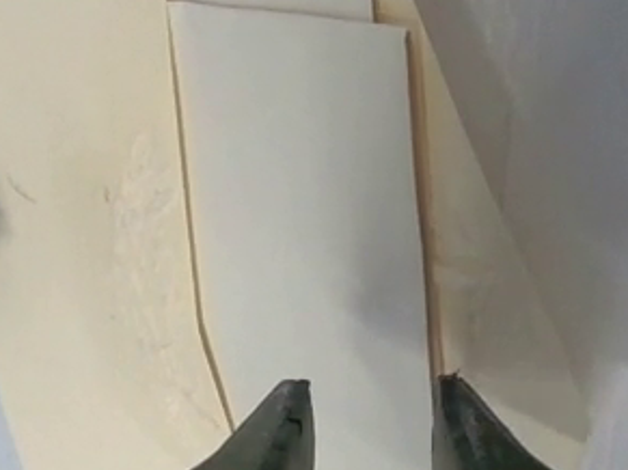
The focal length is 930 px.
> Distance from camera: which is greater, the point at (480, 76) or the paler letter at (294, 192)?
[1] the paler letter at (294, 192)
[2] the point at (480, 76)
1
> How far is the point at (178, 399) from me, looking through this camera?
[1] 212 mm
[2] 377 mm
1
> Tell me the distance from the viewpoint to the point at (452, 20).
[1] 307 mm
[2] 142 mm
2
> Judging from the image, how far is the point at (475, 63) from the paler letter at (294, 192)?
[1] 21 mm
[2] 10 mm
[3] 5 mm
[4] 44 mm
4
> How far from the camera would you say the point at (238, 93) is?
[1] 111 mm
[2] 170 mm
[3] 259 mm
2
> How long would a straight line from the point at (238, 93) to the point at (618, 343) be?
[1] 80 mm
[2] 138 mm
[3] 413 mm
[4] 239 mm
1
> The point at (618, 343) is how far from the camera?
[1] 82 mm
[2] 146 mm
2
